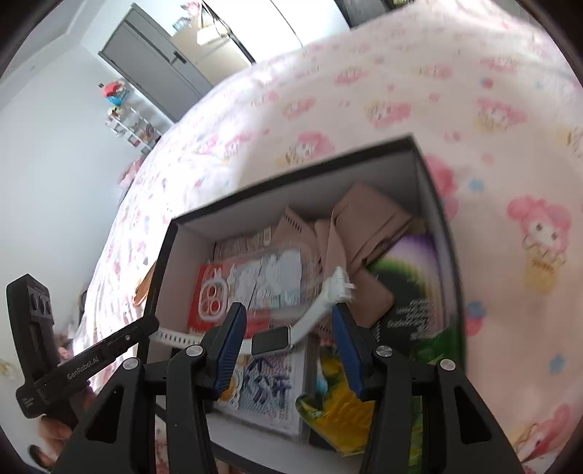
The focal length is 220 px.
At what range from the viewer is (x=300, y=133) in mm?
372

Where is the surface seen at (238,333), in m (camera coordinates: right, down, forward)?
(-0.024, 0.040, 0.101)

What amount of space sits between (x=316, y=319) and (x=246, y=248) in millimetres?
144

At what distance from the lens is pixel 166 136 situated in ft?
3.281

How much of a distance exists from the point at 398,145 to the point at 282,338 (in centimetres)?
18.2

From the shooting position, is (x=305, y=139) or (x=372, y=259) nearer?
(x=372, y=259)

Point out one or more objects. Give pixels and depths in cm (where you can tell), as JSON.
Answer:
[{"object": "watch", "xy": [272, 341], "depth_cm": 18.5}, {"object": "open box", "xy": [434, 219]}]

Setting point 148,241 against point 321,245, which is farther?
point 148,241

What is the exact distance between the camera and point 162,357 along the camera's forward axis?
0.744 ft

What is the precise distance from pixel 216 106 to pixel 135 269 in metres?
0.655

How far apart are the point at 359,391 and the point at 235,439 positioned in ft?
0.654

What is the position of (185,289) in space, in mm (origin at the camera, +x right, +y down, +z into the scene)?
(-139, 53, 280)

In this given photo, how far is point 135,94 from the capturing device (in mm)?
1726

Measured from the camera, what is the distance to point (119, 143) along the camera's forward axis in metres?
1.723

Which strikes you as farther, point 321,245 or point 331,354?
point 321,245

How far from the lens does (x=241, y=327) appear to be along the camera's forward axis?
107 mm

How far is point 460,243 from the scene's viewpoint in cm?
16.5

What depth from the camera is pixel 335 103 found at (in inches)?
14.67
